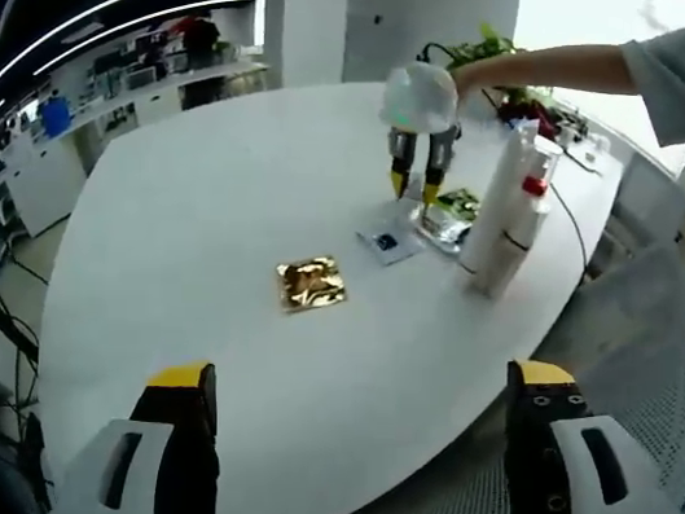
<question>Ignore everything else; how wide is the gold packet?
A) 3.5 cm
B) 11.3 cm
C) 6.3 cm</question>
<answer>C) 6.3 cm</answer>
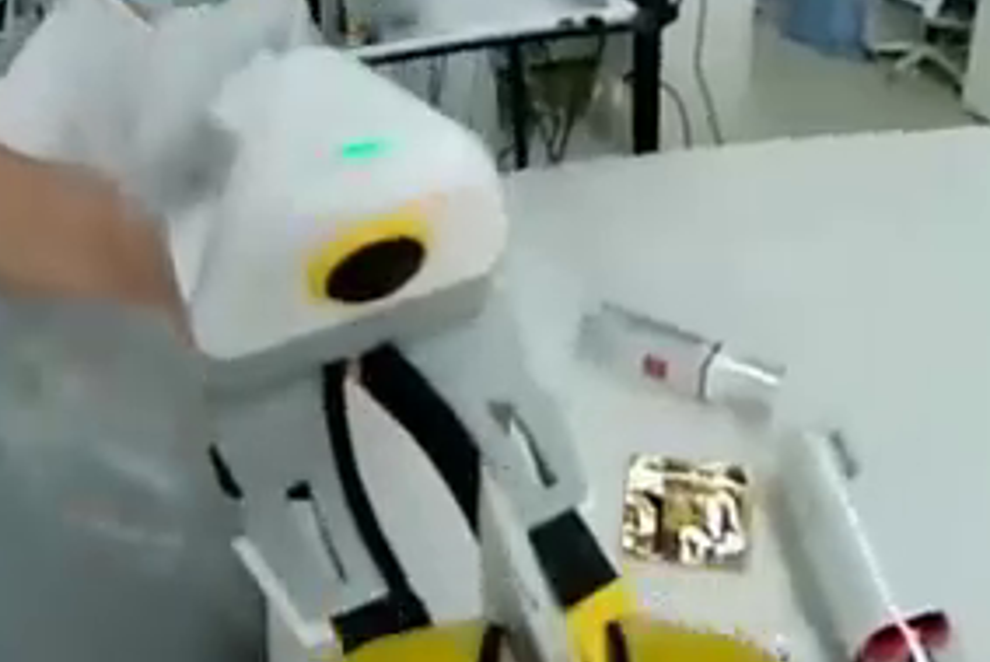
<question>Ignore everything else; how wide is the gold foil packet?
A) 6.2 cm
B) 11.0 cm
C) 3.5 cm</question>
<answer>A) 6.2 cm</answer>
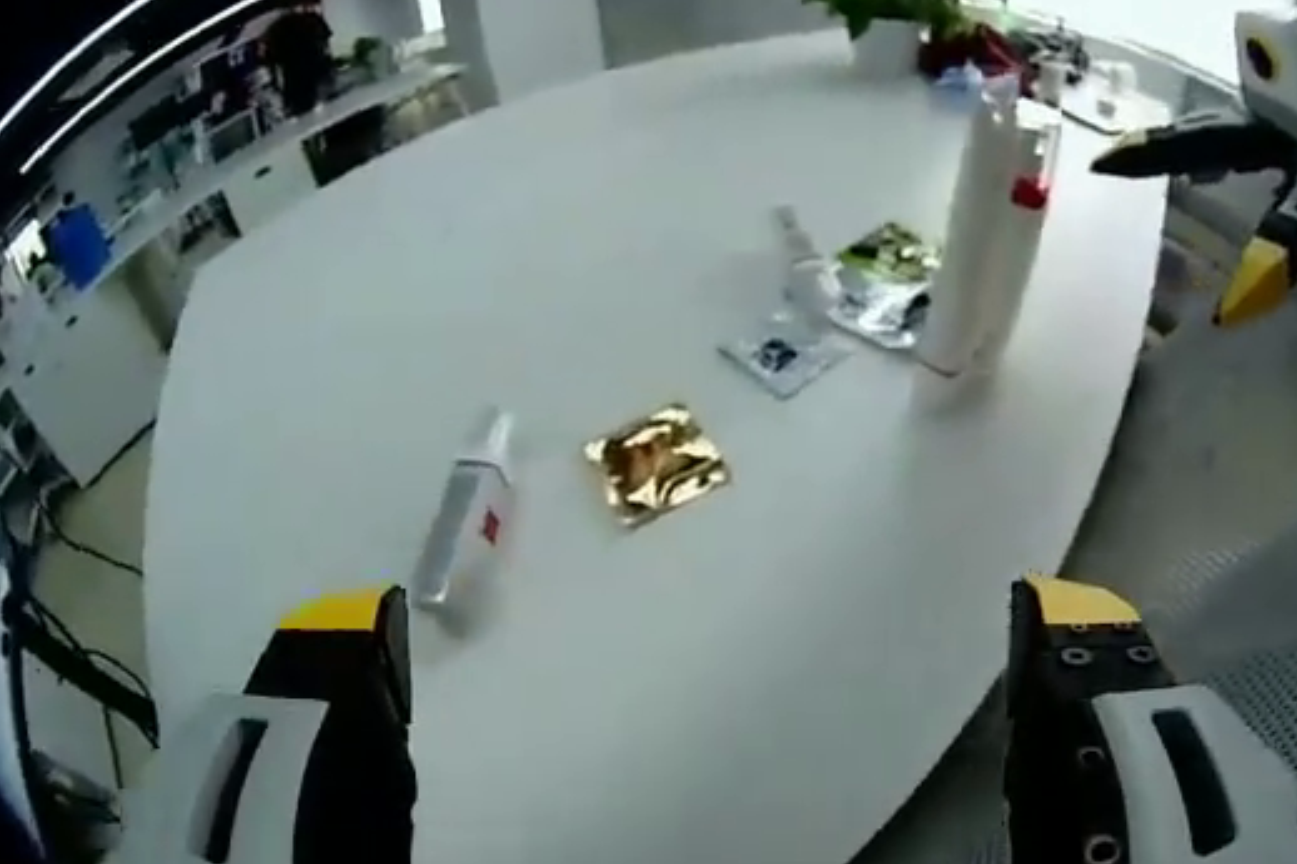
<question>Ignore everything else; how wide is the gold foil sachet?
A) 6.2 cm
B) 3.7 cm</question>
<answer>A) 6.2 cm</answer>
